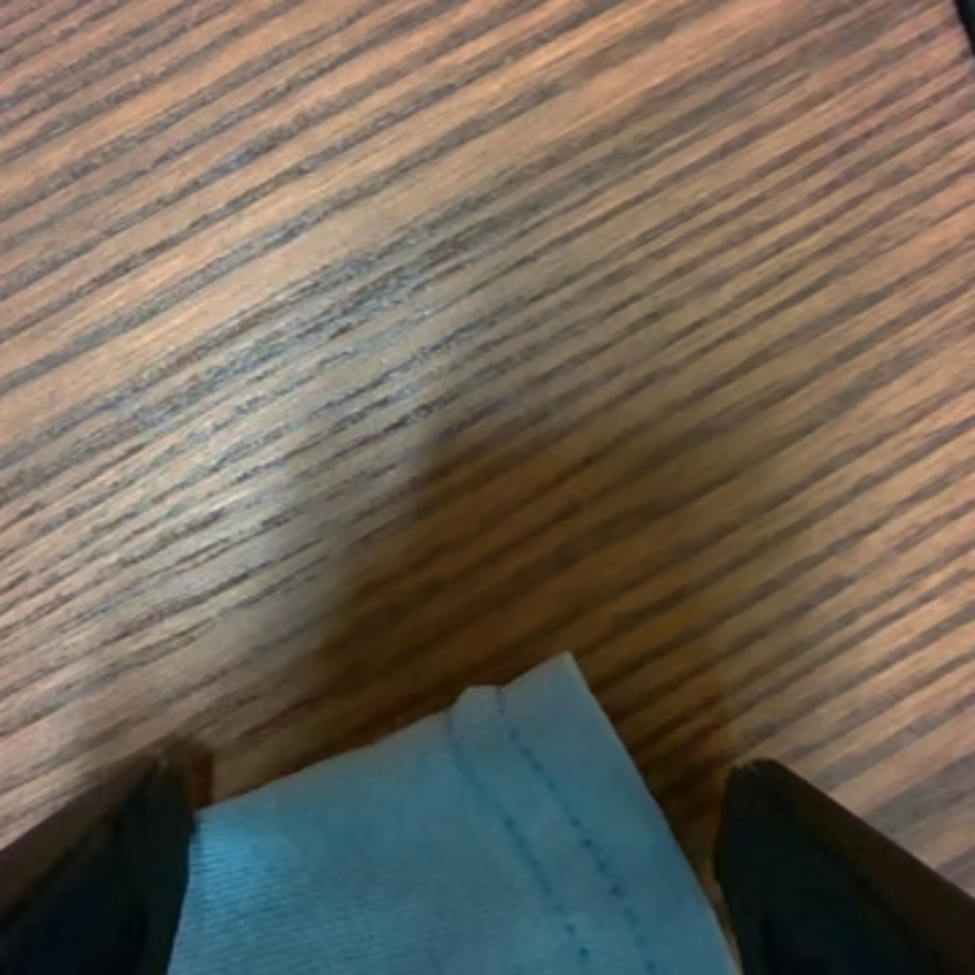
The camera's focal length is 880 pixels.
How distant is the cloth at pixel x=464, y=851 from the gripper fingertips?
7 millimeters
